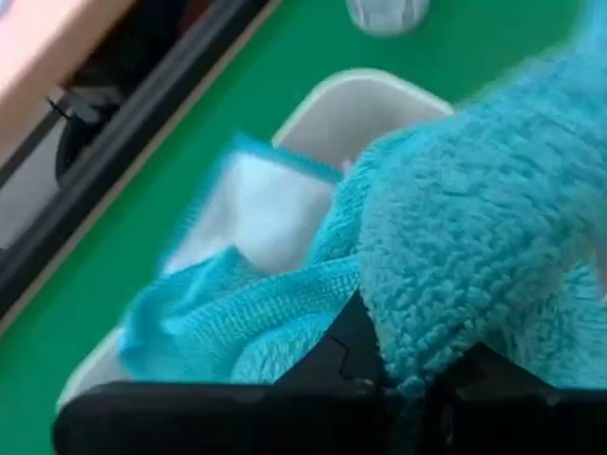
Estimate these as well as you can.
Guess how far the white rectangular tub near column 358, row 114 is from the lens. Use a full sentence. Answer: Relative to the camera, the white rectangular tub near column 358, row 114 sits at a depth of 17.7 centimeters.
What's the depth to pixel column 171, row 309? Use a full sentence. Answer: The z-distance from the camera to pixel column 171, row 309 is 14.2 centimeters.
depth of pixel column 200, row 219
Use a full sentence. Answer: Measured from the camera, pixel column 200, row 219 is 15.4 centimeters away.
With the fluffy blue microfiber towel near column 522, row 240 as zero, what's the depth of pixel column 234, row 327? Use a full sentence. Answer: The depth offset of pixel column 234, row 327 relative to the fluffy blue microfiber towel near column 522, row 240 is 5.8 centimeters.
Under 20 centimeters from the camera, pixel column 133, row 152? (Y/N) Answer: N
